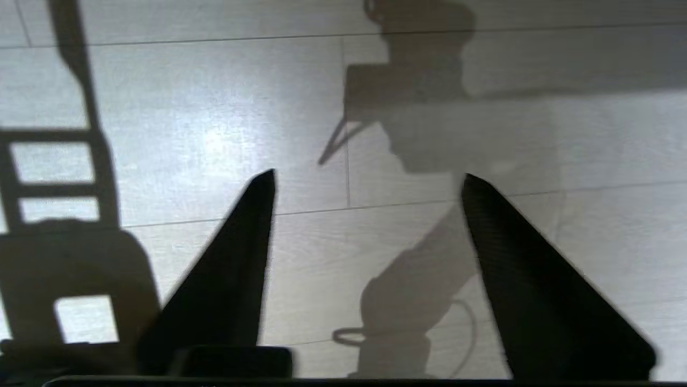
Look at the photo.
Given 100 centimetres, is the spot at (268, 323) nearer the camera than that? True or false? True
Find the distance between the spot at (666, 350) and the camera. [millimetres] 537 millimetres
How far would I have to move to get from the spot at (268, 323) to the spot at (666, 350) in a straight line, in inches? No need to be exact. 24 inches
